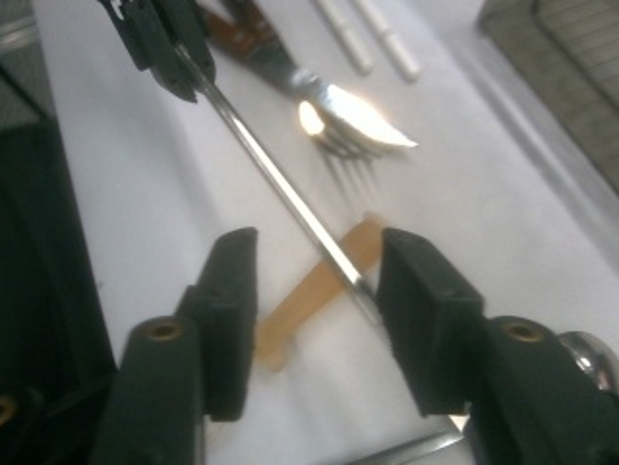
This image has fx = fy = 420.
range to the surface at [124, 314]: 18.6 centimeters
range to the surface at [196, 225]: 20.3 centimeters
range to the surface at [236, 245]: 9.3 centimeters
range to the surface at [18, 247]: 23.7 centimeters
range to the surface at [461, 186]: 21.2 centimeters
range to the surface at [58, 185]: 27.7 centimeters
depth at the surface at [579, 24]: 19.3 centimeters
